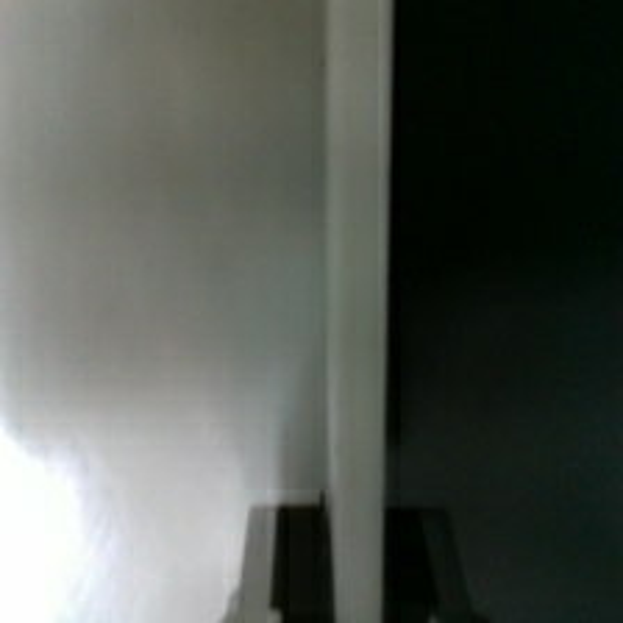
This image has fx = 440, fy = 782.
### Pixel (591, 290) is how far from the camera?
~10.8 cm.

